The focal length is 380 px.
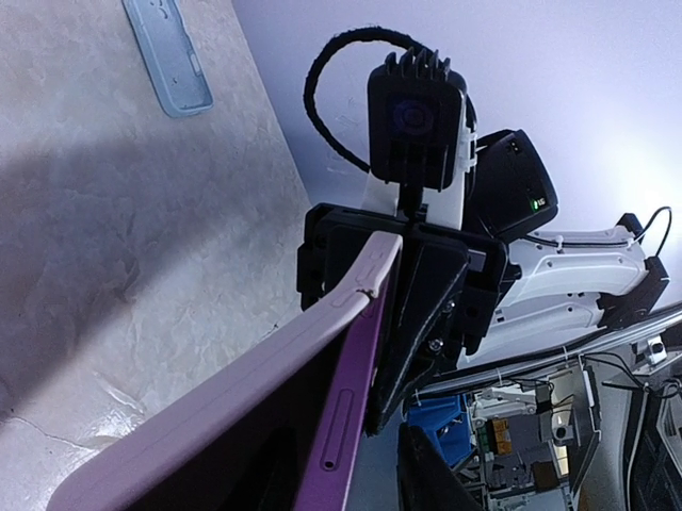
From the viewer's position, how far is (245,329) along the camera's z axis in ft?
1.032

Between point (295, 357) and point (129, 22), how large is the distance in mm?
326

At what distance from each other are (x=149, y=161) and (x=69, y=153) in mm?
75

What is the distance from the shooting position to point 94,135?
199 millimetres

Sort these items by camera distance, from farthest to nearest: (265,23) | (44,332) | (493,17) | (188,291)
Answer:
(265,23)
(493,17)
(188,291)
(44,332)

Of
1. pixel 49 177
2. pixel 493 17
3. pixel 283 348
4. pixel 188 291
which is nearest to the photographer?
pixel 283 348

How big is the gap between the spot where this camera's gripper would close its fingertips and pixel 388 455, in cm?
55.8

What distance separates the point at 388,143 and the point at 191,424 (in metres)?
0.117

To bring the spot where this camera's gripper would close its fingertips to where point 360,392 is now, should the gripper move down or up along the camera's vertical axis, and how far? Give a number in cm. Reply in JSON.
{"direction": "up", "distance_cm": 1.8}

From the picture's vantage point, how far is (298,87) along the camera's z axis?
566mm

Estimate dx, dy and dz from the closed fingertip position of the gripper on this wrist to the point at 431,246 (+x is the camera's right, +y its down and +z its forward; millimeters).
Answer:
(37, -55, 66)

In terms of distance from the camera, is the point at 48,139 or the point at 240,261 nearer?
the point at 48,139

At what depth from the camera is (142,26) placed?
25.0cm

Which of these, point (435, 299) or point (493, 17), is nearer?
point (435, 299)

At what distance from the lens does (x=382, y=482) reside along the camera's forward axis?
19.64 inches

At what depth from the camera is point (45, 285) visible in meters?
0.148

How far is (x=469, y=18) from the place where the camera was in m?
0.480

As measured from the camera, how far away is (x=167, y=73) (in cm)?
28.1

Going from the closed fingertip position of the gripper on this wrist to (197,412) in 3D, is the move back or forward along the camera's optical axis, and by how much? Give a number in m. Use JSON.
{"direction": "back", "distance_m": 0.030}

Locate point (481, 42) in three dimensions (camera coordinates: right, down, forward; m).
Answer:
(0.215, -0.331, 0.491)

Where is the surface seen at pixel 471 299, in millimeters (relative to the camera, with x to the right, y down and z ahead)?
(62, 21, 172)

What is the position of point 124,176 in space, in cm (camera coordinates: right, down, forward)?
(-14.7, -5.4, 22.1)

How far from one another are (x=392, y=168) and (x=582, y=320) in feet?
1.306

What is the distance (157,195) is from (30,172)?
106 mm

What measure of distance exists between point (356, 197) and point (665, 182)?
1.884ft

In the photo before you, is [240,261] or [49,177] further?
[240,261]

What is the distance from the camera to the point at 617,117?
47.6cm
